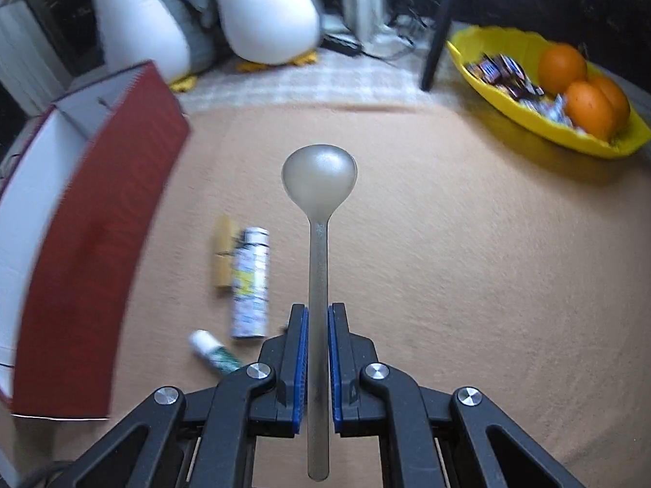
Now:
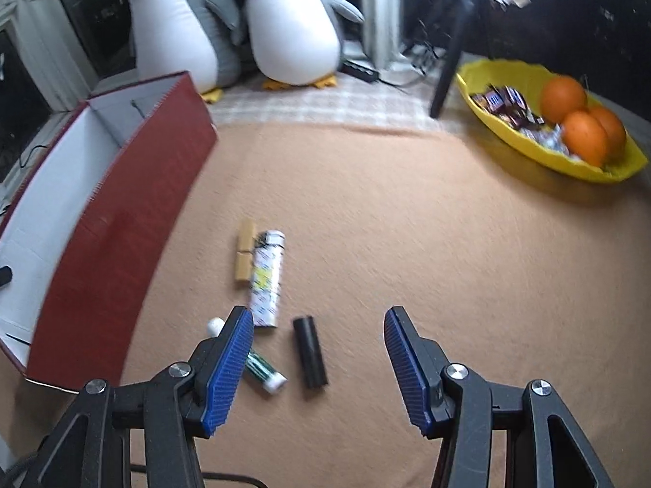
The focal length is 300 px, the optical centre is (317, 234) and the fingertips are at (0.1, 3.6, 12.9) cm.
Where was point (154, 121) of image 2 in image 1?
[119, 118]
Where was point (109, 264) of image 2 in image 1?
[85, 277]
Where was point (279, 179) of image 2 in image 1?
[258, 168]
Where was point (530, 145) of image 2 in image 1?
[532, 117]
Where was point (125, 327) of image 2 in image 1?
[108, 345]
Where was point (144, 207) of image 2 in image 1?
[116, 211]
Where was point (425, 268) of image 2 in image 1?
[426, 260]
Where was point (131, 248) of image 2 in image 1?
[106, 258]
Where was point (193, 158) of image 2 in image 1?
[165, 153]
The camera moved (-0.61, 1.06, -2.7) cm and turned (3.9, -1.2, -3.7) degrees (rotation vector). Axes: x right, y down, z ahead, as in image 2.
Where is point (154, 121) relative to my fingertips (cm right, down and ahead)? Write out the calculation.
Match in image 1: (119, 118)
Lens distortion: too large to triangulate
Depth ≈ 22.4 cm
Right of the camera ≈ -14.5 cm
Down from the camera ≈ -10.1 cm
From the fingertips = (right, down, depth) − fingertips = (-14.5, -10.1, 22.4) − (0.1, 3.6, 12.9) = (-14.6, -13.7, 9.5) cm
Between the fingers? no
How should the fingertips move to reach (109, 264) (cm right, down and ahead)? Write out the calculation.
Match in image 1: (85, 277)
Lens distortion: too large to triangulate
Depth ≈ 19.4 cm
Right of the camera ≈ -16.4 cm
Down from the camera ≈ 2.3 cm
From the fingertips = (right, down, depth) − fingertips = (-16.4, 2.3, 19.4) − (0.1, 3.6, 12.9) = (-16.5, -1.3, 6.5) cm
Between the fingers? no
